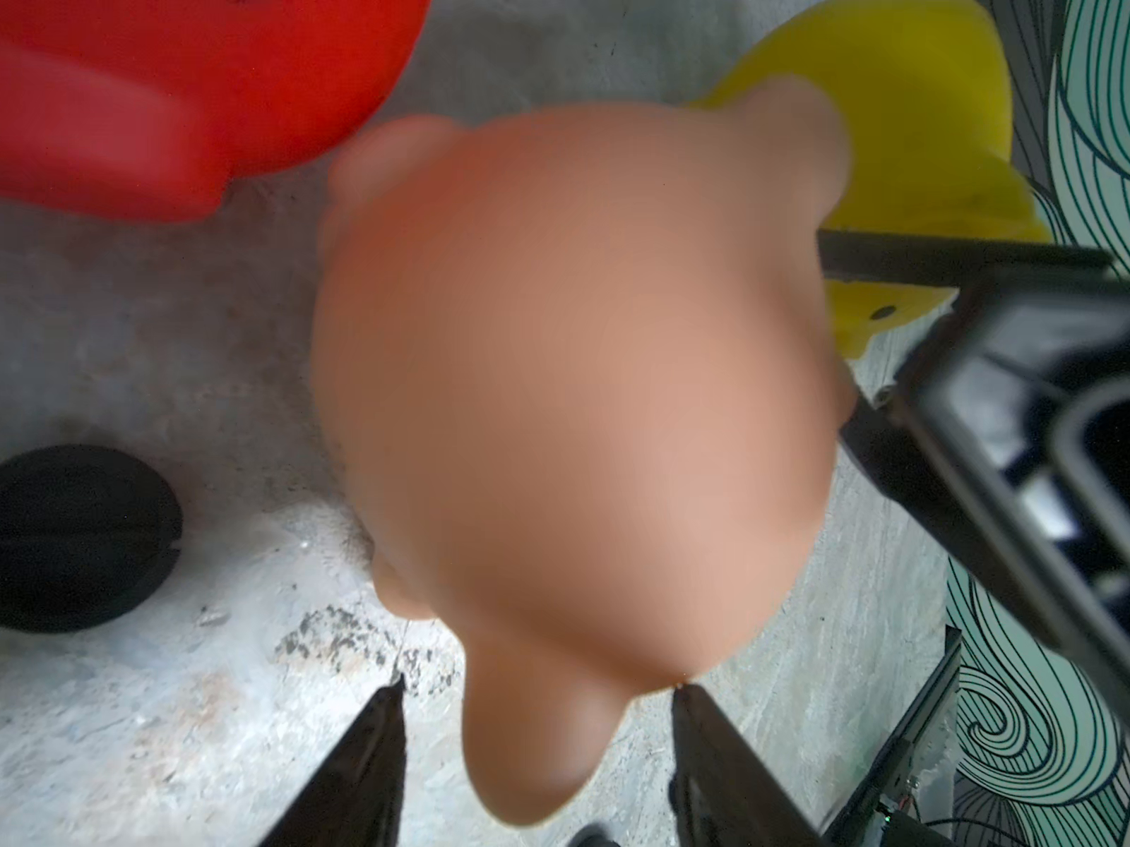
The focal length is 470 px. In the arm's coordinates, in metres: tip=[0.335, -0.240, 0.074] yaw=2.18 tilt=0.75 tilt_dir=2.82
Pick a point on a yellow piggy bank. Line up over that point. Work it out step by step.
Yellow piggy bank: at (907, 95)
Spot straight below the gripper: (532, 701)
Offset right in the picture ≈ 0.132 m
Offset up in the picture ≈ 0.147 m
Picture right, in the arm's axes = (cos(yaw), sin(yaw)) = (cos(2.18), sin(2.18)) = (-0.572, 0.820)
Picture up, in the arm's axes = (-sin(yaw), cos(yaw)) = (-0.820, -0.572)
Move = offset right * picture right + offset up * picture up = 0.132 * (-0.572, 0.820) + 0.147 * (-0.820, -0.572) = (-0.196, 0.024) m
Goal = tip + move = (0.335, -0.240) + (-0.196, 0.024) = (0.139, -0.216) m
Distance to move = sqrt((-0.196)^2 + 0.024^2) = 0.197 m
Lined up to begin with (within 0.02 m)? 0.197 >= 0.02, so no
